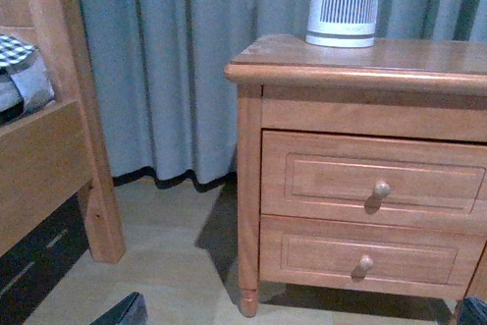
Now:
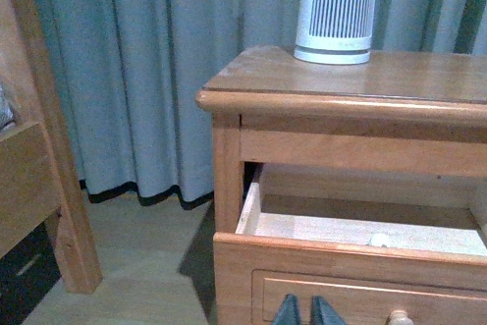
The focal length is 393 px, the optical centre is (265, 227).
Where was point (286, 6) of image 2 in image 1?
[294, 1]
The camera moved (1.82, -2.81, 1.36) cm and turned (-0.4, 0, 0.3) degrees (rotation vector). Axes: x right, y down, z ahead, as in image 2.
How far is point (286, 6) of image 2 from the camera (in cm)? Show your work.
Match in image 1: (294, 1)
Lens distortion: small
With the camera's turn undone = (294, 1) rotated by (0.4, 0, -0.3) degrees = (293, -3)
Parallax in y = -3 - 6 = -9 px, too small to triangulate
Depth by eye: about 87.8 cm
